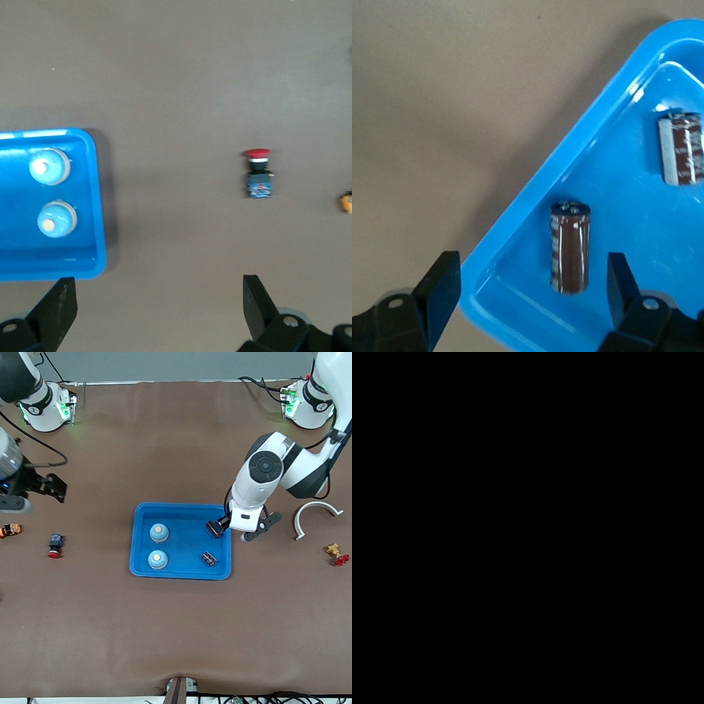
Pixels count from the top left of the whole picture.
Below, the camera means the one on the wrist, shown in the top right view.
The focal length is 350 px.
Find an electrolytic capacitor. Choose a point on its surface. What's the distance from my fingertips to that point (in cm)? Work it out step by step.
Where the fingertips would meet: at (532, 278), depth ≈ 16.4 cm
Electrolytic capacitor: at (569, 247), depth ≈ 24.3 cm
Ahead = object depth - fingertip depth = 24.3 - 16.4 = 7.9 cm
Right of the fingertips ≈ 2.1 cm
Down from the fingertips ≈ 0.8 cm
Distance = √(ahead² + right² + down²) = √(7.9² + 2.1² + 0.8²) = 8.2 cm
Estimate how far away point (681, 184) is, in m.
0.235
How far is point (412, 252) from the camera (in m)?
0.274
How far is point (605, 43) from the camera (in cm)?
24.4
